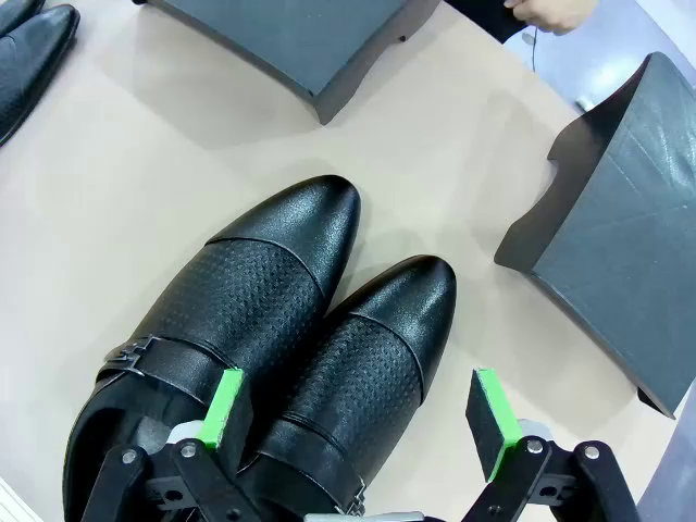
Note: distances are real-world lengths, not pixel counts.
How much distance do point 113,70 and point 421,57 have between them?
0.865 feet

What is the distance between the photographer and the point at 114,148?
25.1cm

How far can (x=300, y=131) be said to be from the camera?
0.275 meters

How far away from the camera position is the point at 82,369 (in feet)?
0.738

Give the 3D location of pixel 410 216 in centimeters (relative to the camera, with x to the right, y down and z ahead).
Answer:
(4.4, -3.7, 27.8)

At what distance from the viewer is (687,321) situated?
0.739ft

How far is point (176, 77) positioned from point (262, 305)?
20.6 centimetres

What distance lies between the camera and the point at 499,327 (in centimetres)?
27.7

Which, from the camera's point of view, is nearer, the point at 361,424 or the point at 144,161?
the point at 361,424

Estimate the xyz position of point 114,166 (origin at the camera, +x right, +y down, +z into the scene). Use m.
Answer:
(-0.173, -0.075, 0.249)

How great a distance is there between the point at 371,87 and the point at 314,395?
0.767 feet

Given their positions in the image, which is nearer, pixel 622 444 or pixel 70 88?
pixel 70 88

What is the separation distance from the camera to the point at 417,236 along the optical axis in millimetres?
277

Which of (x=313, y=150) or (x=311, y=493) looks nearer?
(x=311, y=493)

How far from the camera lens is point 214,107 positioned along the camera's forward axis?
26.8cm

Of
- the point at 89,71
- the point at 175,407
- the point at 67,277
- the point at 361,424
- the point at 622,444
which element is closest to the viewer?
the point at 175,407

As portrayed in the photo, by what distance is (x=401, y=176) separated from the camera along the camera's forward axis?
0.282 m

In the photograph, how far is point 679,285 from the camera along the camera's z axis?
224mm

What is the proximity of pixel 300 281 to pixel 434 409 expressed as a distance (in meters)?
0.135

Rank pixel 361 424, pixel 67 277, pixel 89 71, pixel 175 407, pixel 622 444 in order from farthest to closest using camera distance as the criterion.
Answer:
pixel 622 444, pixel 89 71, pixel 67 277, pixel 361 424, pixel 175 407

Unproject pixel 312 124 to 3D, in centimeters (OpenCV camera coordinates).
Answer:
(-2.7, -10.7, 27.7)

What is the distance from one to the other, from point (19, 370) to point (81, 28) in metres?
0.305

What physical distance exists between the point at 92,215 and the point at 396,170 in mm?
226
